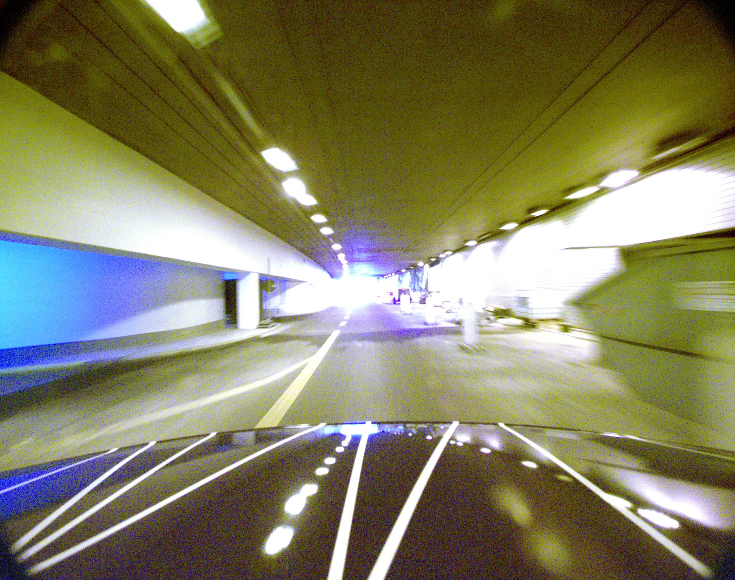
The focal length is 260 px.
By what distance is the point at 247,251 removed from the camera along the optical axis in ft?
32.7

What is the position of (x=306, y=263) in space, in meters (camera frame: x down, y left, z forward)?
(-2.34, 4.89, 20.35)

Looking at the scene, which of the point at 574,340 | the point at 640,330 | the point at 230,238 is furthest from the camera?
the point at 230,238

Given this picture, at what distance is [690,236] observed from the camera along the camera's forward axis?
18.6ft

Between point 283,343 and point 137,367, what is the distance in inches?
142

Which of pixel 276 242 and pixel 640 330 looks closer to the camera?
pixel 640 330

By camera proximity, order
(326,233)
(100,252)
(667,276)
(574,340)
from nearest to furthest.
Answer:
(667,276), (100,252), (574,340), (326,233)

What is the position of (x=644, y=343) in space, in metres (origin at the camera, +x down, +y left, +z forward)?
(0.64, -3.43, 3.22)

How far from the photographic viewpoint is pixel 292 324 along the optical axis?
13737mm

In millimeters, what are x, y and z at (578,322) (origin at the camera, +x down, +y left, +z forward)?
(481, -3439, 4225)

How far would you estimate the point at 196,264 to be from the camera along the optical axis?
6.96 m

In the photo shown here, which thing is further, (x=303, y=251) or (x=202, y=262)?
(x=303, y=251)

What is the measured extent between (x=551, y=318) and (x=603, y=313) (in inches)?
243

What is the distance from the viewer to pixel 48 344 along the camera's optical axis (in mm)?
6379

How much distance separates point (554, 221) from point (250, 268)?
11838 millimetres

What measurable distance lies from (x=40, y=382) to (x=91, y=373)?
2.43ft

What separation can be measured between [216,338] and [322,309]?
1398 cm

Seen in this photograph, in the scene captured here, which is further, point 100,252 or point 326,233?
point 326,233

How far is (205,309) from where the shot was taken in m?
9.75

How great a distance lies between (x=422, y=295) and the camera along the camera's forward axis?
29.9 metres

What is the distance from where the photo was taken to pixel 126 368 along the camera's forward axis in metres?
6.32

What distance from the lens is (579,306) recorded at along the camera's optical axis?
4.16 meters

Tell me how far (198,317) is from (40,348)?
355 cm
